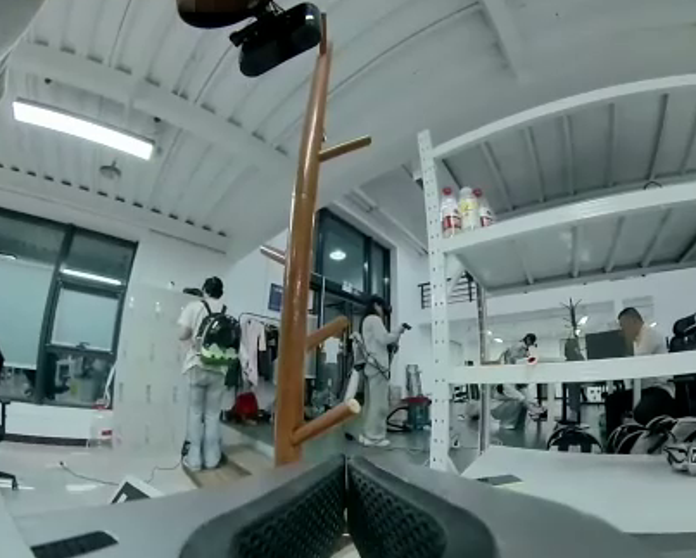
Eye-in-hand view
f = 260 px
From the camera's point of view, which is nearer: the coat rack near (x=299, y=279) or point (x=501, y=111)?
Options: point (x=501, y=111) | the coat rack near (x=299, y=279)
the coat rack near (x=299, y=279)

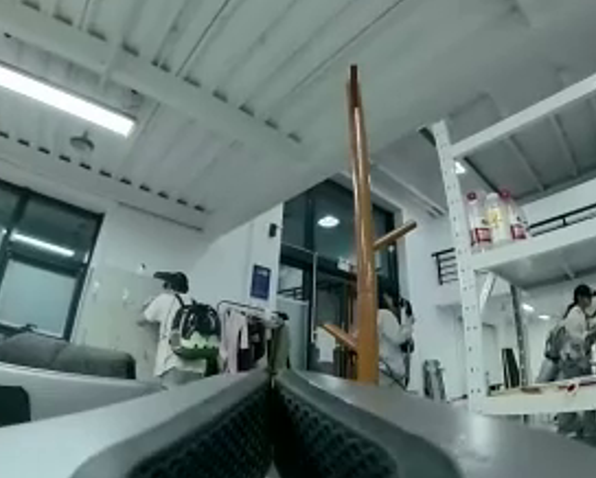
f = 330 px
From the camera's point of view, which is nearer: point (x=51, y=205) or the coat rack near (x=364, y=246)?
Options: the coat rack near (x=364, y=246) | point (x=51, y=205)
the coat rack near (x=364, y=246)

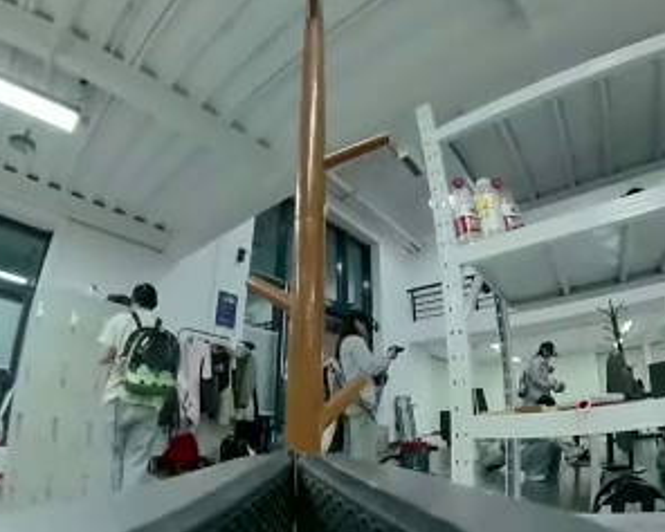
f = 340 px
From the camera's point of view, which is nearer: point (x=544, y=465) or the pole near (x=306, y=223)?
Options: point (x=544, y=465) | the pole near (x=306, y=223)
the pole near (x=306, y=223)

